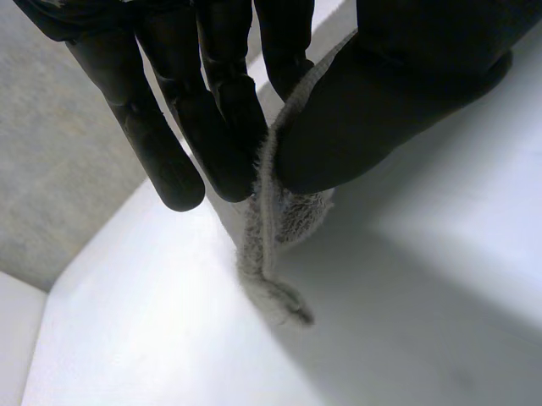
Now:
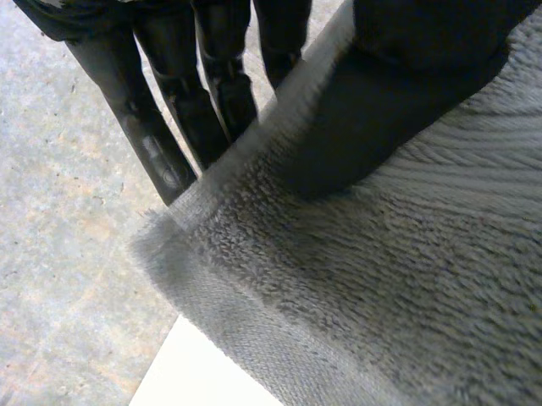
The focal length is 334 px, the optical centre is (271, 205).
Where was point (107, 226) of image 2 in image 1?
[76, 126]
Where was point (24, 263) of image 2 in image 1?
[4, 138]
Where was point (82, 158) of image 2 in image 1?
[64, 67]
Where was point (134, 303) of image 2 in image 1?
[87, 189]
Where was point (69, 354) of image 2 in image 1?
[31, 215]
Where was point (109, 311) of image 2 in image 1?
[67, 191]
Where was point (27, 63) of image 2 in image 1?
out of view
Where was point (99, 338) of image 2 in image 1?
[56, 209]
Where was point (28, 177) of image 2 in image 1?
[16, 71]
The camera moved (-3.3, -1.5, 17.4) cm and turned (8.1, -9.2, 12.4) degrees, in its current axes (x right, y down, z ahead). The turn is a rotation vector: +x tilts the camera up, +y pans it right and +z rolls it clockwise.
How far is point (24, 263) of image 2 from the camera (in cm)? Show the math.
Match in image 1: (4, 138)
Lens distortion: small
Without the rotation = (4, 138) rotated by (-8.1, 9.2, -12.4) degrees = (81, 237)
Disparity in x = 81 - 24 = 57 px
Pixels from centre = 81 - 271 = -190 px
Depth = (focal length × move right - pixels from centre × move ahead) / disparity = (334 × (-3.3) - (-190) × 17.4) / 57 = (-1102.2 - (-3306)) / 57 = 2203.8 / 57 = 38.7 cm
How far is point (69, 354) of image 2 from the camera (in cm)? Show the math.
Match in image 1: (31, 215)
Lens distortion: small
Without the rotation = (31, 215) rotated by (-8.1, 9.2, -12.4) degrees = (112, 302)
Disparity in y = 302 - 354 = -52 px
Pixels from centre = 302 - 205 = 97 px
Depth = (focal length × move down - pixels from centre × move ahead) / disparity = (334 × (-1.5) - 97 × 17.4) / (-52) = (-501 - 1687.8) / (-52) = -2188.8 / (-52) = 42.1 cm
